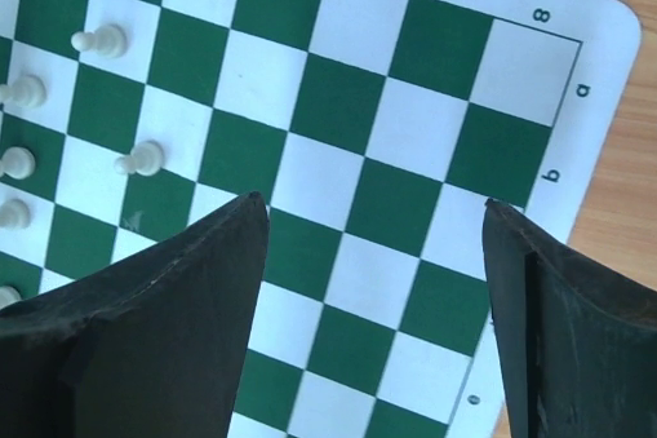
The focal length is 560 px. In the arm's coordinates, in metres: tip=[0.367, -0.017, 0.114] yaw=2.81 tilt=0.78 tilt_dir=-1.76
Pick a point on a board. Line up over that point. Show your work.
Board: at (360, 74)
Going straight down, the gripper lands at: (415, 157)
Gap right in the picture: about -0.023 m
Gap up in the picture: about 0.036 m
Picture right, in the arm's axes = (cos(yaw), sin(yaw)) = (cos(2.81), sin(2.81)) = (-0.946, 0.326)
Picture up, in the arm's axes = (-sin(yaw), cos(yaw)) = (-0.326, -0.946)
Move = gap right * picture right + gap up * picture up = -0.023 * (-0.946, 0.326) + 0.036 * (-0.326, -0.946) = (0.010, -0.042) m
Goal = tip + move = (0.367, -0.017) + (0.010, -0.042) = (0.377, -0.059) m
Length of the move = sqrt(0.010^2 + (-0.042)^2) = 0.043 m
Lined up before moving (within 0.02 m)? 0.043 >= 0.02, so no
